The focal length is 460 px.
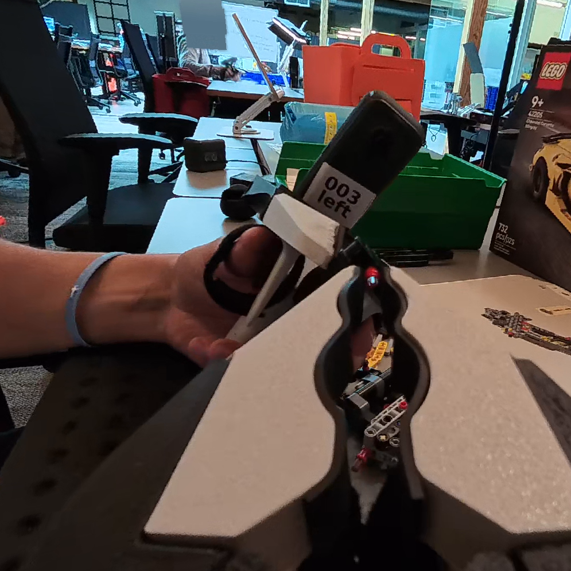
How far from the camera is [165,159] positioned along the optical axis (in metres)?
3.409

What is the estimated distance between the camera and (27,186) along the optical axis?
3483mm

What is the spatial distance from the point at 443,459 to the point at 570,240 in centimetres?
53.8

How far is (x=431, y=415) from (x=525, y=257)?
1.868 feet

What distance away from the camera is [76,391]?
0.306 m

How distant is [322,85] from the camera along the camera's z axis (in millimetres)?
1589

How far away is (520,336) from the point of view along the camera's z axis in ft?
1.314

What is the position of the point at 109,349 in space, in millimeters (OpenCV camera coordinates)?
(-117, 47, 351)

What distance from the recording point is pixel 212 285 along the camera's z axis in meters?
0.280

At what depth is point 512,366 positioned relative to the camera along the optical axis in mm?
85

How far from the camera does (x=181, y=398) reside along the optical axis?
9.1 cm

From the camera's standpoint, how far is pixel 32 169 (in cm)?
130.3

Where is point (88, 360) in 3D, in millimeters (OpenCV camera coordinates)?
(-127, 53, 340)

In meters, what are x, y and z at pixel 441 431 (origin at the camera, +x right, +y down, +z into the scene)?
(0.027, 0.025, 0.074)
